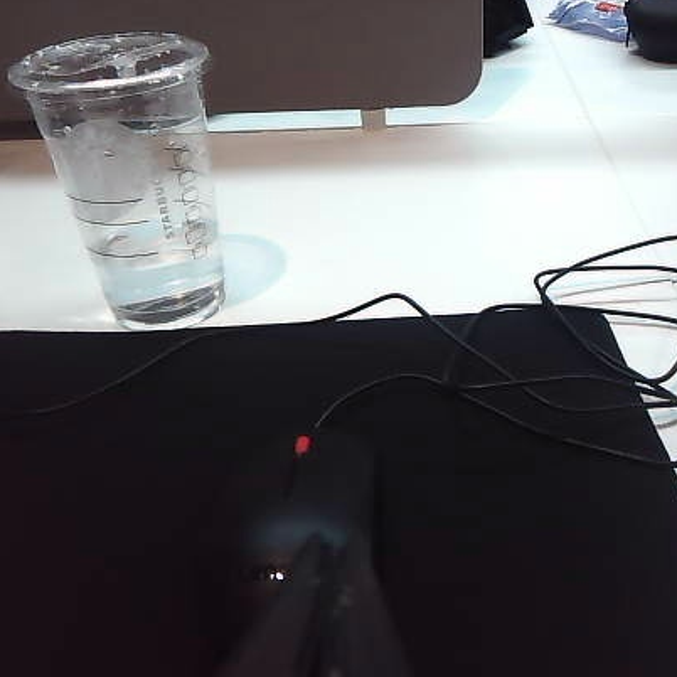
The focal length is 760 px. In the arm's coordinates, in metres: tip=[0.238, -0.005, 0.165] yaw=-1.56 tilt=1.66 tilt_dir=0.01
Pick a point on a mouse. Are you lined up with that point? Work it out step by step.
Mouse: at (303, 519)
Spot straight below the gripper: below the picture
Offset right in the picture ≈ -0.035 m
Offset up in the picture ≈ 0.123 m
Picture right, in the arm's axes = (cos(yaw), sin(yaw)) = (cos(-1.56), sin(-1.56)) = (0.011, -1.000)
Picture up, in the arm's axes = (-sin(yaw), cos(yaw)) = (1.000, 0.011)
Move = offset right × picture right + offset up × picture up = -0.035 × (0.011, -1.000) + 0.123 × (1.000, 0.011) = (0.123, 0.036) m
New position = tip + move = (0.238, -0.005) + (0.123, 0.036) = (0.361, 0.031) m
Length of the move = √(0.123² + 0.036²) = 0.128 m
Lined up (within 0.02 m)? 0.128 ≥ 0.02, so no
